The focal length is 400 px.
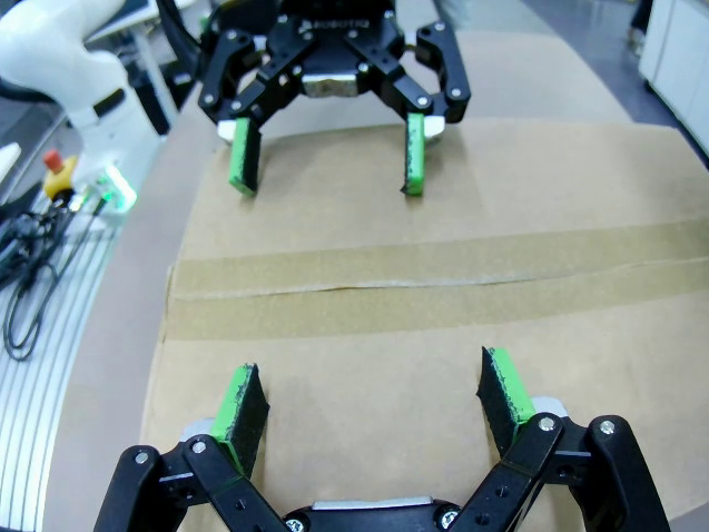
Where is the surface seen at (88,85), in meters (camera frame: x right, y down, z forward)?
(-0.358, -0.246, 0.429)

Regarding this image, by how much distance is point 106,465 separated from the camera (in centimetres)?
24.3

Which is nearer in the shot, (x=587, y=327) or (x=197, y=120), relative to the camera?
(x=587, y=327)

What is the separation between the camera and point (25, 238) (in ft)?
1.858

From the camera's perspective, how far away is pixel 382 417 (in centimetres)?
14.8

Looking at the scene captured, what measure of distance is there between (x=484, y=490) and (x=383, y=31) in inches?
8.99

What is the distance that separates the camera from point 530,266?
0.598 feet

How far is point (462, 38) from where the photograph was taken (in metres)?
0.567

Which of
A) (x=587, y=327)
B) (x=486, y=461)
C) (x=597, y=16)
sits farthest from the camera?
(x=597, y=16)

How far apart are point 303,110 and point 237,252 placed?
309 mm

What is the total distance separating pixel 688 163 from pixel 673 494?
0.723 feet

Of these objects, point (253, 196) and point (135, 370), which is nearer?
point (253, 196)

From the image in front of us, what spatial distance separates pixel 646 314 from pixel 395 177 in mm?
152

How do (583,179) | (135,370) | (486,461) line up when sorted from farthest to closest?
(135,370) > (583,179) > (486,461)

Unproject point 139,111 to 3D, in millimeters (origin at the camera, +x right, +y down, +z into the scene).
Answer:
(-332, -240, 541)

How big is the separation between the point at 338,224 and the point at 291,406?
97 mm

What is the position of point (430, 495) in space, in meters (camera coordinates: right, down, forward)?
(0.027, 0.082, 0.127)

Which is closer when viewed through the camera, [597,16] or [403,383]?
[403,383]

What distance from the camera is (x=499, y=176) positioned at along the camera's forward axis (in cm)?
22.0

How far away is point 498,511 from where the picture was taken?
68 millimetres

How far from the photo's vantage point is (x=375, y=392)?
15.5 cm

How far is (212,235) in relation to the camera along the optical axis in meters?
0.215

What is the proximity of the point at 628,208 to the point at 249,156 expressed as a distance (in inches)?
8.59
